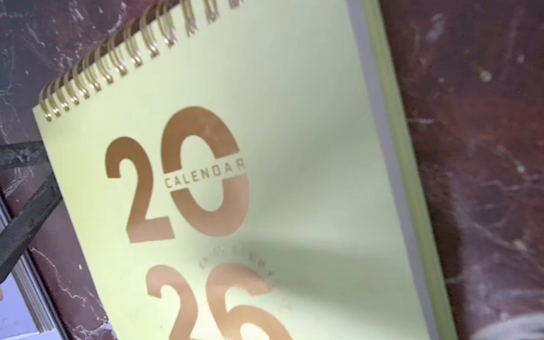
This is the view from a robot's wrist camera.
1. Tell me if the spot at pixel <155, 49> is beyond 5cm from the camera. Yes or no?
Yes.
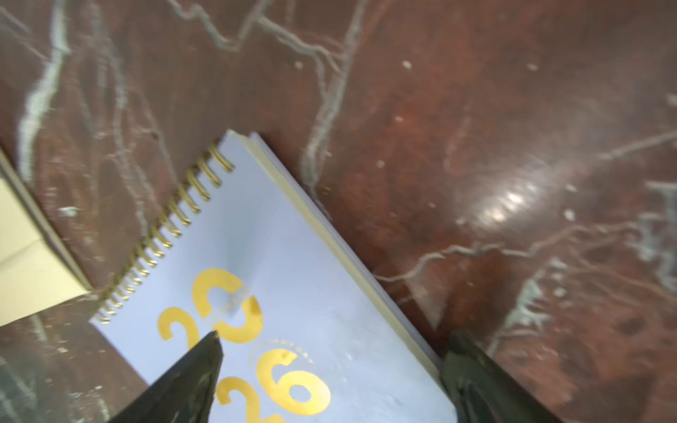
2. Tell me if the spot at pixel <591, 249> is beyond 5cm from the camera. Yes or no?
Yes.
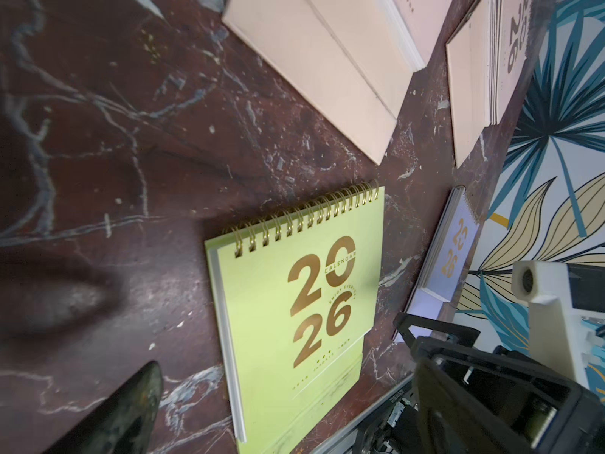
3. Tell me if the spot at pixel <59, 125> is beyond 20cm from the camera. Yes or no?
No.
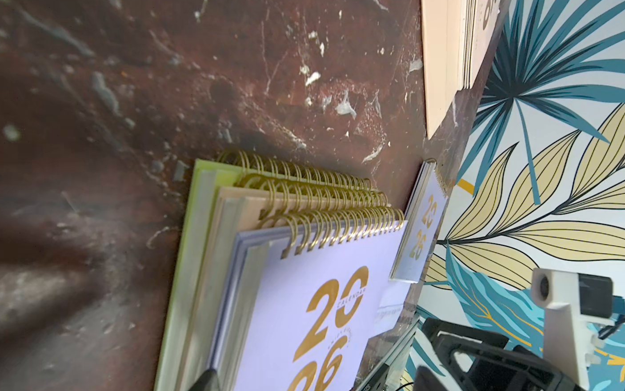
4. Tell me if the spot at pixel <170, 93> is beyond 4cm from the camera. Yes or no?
Yes.
